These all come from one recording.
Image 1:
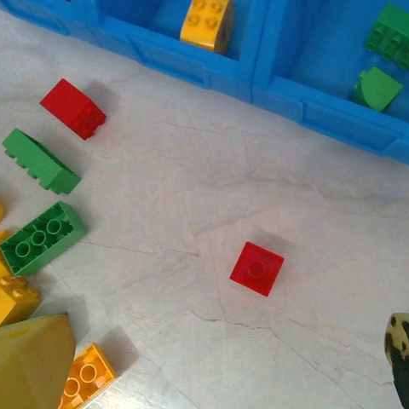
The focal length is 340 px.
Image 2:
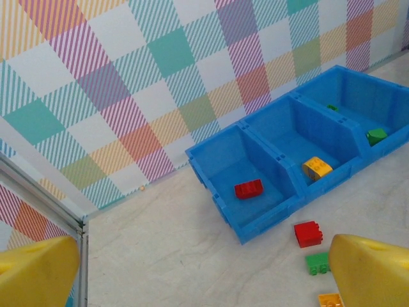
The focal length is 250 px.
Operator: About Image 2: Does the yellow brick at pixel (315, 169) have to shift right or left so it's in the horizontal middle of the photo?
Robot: Left
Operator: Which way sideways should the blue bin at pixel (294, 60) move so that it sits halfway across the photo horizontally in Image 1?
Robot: Left
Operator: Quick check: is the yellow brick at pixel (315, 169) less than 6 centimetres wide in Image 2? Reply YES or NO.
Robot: YES
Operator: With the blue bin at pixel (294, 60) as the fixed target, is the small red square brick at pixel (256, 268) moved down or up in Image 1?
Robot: Up
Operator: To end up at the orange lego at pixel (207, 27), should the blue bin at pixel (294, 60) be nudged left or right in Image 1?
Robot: Left
